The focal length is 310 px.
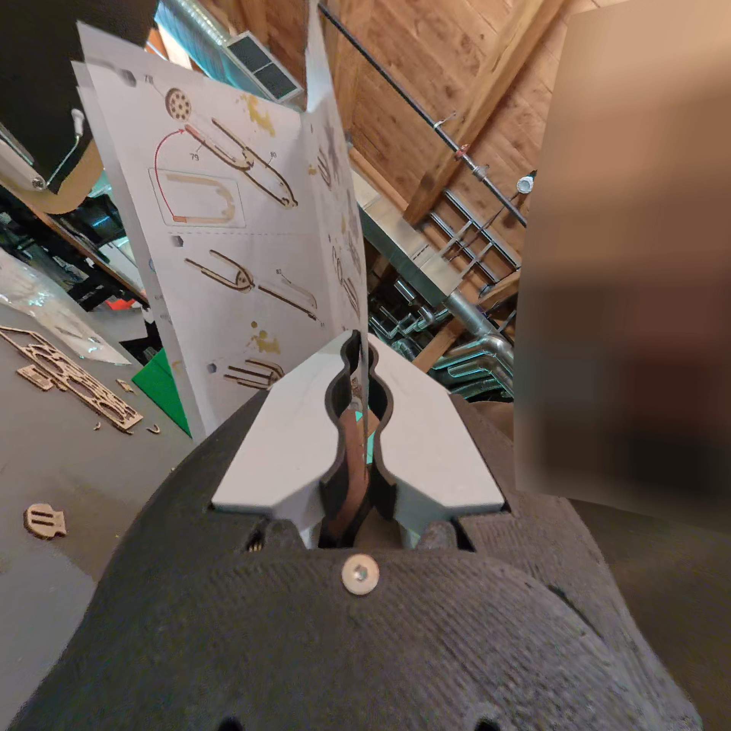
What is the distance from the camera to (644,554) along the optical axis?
213mm

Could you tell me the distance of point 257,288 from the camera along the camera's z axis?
0.161 meters

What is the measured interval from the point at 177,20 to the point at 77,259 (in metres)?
2.568

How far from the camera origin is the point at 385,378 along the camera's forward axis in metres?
0.103

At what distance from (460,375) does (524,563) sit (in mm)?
3962

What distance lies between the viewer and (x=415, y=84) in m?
2.580

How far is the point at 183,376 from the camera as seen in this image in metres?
0.152

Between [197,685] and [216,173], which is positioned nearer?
[197,685]

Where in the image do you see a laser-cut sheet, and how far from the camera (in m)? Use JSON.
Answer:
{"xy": [71, 375], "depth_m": 0.375}

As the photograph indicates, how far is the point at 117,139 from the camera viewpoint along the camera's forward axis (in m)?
0.127

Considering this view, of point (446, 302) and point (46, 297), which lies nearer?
point (46, 297)

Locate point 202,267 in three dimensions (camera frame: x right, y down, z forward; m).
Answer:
(-0.079, -0.048, 0.149)

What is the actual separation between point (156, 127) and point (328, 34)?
344.1 centimetres

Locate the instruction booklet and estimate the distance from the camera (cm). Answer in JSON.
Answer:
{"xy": [221, 221], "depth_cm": 14.9}

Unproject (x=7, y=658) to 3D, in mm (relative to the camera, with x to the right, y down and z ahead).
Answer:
(-152, 124, 130)

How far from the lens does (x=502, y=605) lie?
1.84 inches

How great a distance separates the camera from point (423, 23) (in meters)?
2.241

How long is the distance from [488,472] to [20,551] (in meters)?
0.252

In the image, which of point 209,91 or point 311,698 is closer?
point 311,698
